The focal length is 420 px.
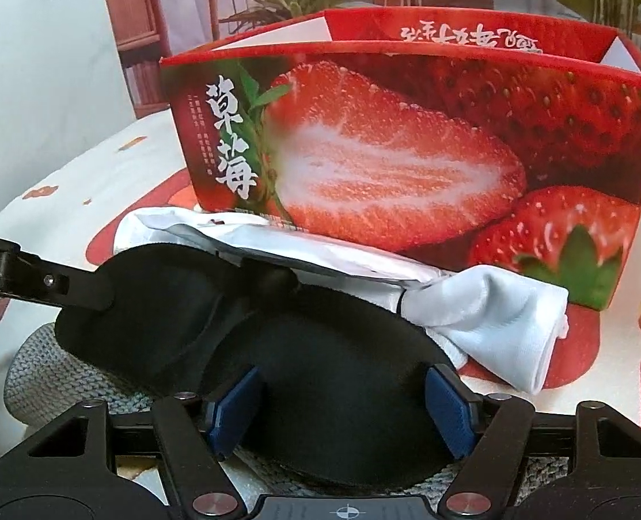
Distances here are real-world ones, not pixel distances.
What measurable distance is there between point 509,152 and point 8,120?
4.409 feet

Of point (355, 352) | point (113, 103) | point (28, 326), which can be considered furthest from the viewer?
point (113, 103)

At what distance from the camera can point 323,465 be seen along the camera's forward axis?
123 millimetres

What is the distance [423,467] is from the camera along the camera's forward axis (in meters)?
0.124

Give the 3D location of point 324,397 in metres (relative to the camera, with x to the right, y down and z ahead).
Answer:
(0.001, 0.044, 0.133)

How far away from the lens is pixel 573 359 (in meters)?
0.190

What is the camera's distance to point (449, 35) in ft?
1.243

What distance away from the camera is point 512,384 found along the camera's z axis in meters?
0.175

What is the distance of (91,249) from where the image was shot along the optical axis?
1.146ft

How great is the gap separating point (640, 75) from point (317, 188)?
202mm

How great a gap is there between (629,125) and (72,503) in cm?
22.2

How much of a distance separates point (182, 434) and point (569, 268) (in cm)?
21.0

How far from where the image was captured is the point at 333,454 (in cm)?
12.4

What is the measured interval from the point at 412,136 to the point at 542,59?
81 millimetres

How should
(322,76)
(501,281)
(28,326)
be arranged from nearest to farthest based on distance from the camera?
(501,281) < (322,76) < (28,326)

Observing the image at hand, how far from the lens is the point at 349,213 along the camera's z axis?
0.902 ft

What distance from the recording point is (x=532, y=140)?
0.593 feet

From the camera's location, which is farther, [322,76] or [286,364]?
[322,76]

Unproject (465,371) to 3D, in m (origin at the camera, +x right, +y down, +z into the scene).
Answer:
(0.070, 0.054, 0.196)

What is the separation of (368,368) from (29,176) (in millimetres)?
1361

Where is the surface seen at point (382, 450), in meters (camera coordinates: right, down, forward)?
(0.019, 0.059, 0.125)

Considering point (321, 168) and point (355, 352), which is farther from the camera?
point (321, 168)

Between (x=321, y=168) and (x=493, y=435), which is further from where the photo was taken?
(x=321, y=168)
